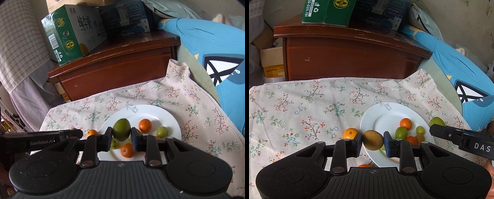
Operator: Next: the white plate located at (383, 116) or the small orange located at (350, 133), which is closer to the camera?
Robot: The small orange
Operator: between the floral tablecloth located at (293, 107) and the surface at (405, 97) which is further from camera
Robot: The surface at (405, 97)
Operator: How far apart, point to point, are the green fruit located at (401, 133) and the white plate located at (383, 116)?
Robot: About 0.067 m
